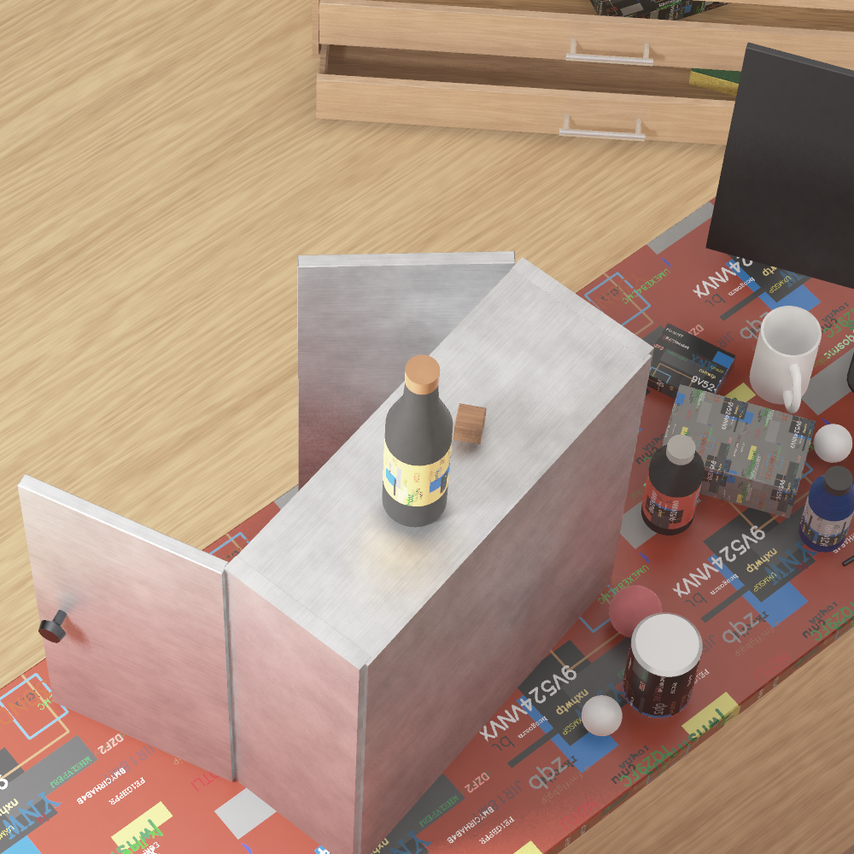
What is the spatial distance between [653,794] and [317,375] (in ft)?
3.721

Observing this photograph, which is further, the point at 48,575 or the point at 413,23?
the point at 413,23

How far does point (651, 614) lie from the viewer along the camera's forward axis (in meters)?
3.309

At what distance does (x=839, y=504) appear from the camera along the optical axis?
3329 mm

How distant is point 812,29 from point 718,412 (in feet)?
3.947

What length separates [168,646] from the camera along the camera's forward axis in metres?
3.028

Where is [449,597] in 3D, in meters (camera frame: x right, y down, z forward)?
(0.021, 0.157, 2.886)

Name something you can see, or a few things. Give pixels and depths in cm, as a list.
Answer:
- ball (601, 716): 325.8 cm

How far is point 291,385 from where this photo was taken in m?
4.390

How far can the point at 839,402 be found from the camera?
3505 millimetres

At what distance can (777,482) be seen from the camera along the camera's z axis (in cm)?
338.1

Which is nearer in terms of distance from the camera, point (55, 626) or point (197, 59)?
point (55, 626)

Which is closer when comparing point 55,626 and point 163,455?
point 55,626

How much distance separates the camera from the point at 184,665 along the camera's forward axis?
3.050 meters

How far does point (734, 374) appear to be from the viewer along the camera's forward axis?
3519mm

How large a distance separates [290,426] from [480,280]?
52.89 inches

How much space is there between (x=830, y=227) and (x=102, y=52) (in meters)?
1.611

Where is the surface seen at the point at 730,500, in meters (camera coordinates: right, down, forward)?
(0.333, 0.080, 3.432)
